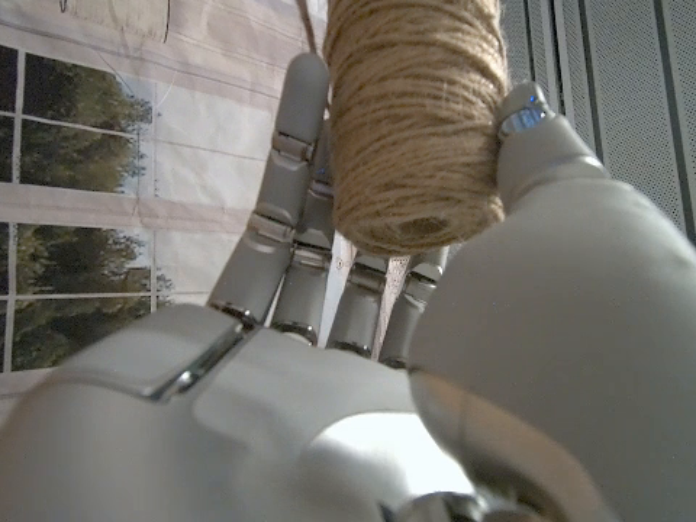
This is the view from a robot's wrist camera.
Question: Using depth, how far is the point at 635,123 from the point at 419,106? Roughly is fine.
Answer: 50 inches

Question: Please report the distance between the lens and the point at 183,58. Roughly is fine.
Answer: 20 inches

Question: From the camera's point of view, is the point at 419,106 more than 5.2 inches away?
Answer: Nope

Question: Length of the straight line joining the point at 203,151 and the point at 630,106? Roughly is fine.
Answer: 48 inches

